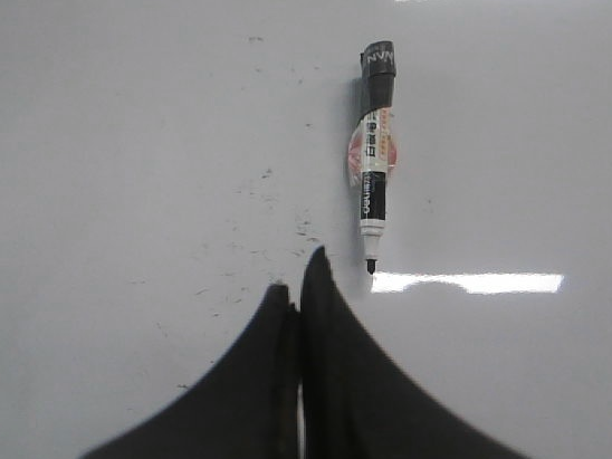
**Question:** Find the depth of the marker @ <374, 166>.
**Answer:** About 12.3 inches from the camera.

**Question:** The marker @ <374, 166> is how far from the board @ <93, 122>?
**Answer:** Estimated: 7.2 inches.

**Question:** Compared with the board @ <93, 122>, is point <105, 446> closer to the camera? (yes/no)
**Answer:** Yes

**Question:** Does point <304, 400> appear closer to the camera than point <433, 284> in this picture? (yes/no)
**Answer:** Yes

**Question:** What distance is point <185, 303> from the camera at?
**Answer:** About 13.1 inches.

